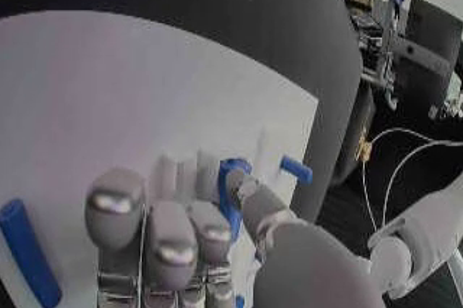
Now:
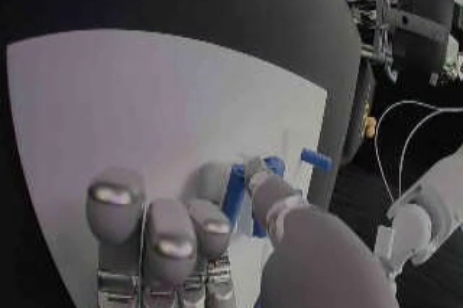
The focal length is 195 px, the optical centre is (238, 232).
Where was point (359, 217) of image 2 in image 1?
[347, 237]
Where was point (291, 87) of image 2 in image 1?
[274, 88]
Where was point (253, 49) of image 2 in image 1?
[230, 38]
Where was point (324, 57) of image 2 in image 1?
[318, 66]
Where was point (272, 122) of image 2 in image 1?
[248, 120]
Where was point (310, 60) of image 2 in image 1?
[301, 65]
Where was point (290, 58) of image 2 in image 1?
[276, 57]
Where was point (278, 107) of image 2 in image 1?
[256, 106]
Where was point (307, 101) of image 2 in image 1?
[293, 108]
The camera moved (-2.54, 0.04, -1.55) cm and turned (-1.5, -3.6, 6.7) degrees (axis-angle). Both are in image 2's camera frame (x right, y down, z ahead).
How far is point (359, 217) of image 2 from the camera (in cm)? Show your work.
In image 1: (347, 237)
Lens distortion: too large to triangulate
Depth ≈ 152.0 cm
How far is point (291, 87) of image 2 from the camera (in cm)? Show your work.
In image 1: (274, 88)
Lens distortion: too large to triangulate
Depth ≈ 19.4 cm
